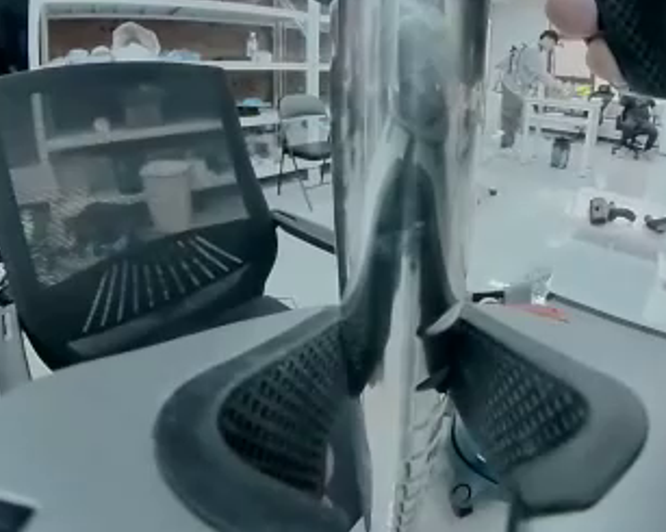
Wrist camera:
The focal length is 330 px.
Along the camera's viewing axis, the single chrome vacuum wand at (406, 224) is 0.3 feet out.
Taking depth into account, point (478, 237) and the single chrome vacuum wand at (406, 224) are 7.2 feet apart.
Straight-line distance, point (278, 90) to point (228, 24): 2.6 feet.
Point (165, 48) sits 7.5 feet from the camera.
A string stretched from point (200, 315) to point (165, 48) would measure 8.8 feet.
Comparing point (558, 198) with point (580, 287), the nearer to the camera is point (580, 287).
